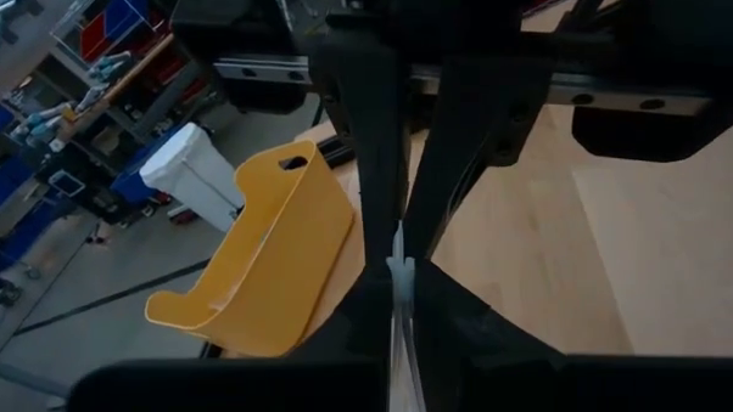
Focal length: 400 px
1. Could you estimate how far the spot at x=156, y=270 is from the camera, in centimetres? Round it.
about 278 cm
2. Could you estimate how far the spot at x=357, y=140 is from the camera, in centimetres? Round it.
about 13 cm
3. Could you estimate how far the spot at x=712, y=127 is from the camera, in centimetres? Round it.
about 13 cm
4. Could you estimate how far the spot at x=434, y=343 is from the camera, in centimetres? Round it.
about 8 cm
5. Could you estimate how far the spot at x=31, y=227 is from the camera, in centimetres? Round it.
about 415 cm
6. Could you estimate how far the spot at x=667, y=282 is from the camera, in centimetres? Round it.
about 29 cm
